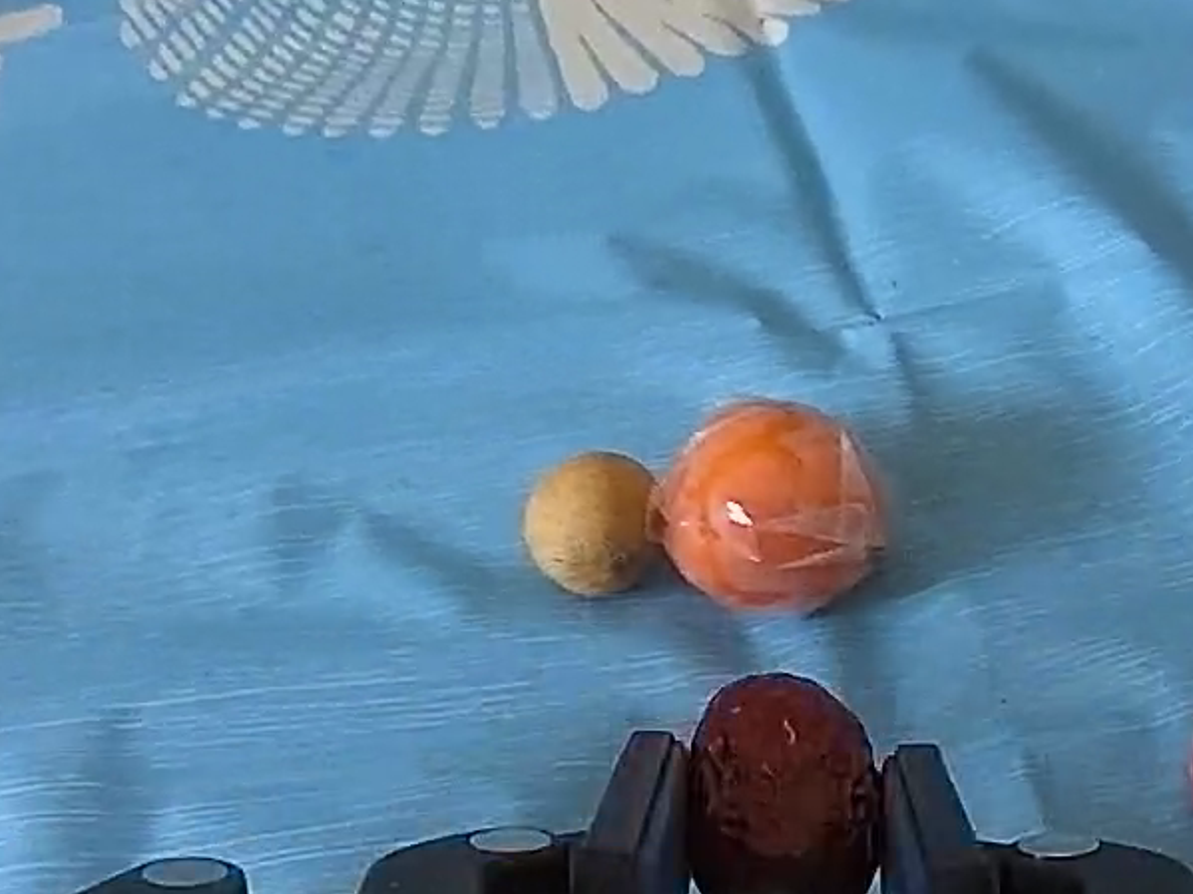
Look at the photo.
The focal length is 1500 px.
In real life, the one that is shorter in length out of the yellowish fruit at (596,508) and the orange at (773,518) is the yellowish fruit.
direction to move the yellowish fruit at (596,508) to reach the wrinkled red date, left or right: right
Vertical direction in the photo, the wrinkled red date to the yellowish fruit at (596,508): up.
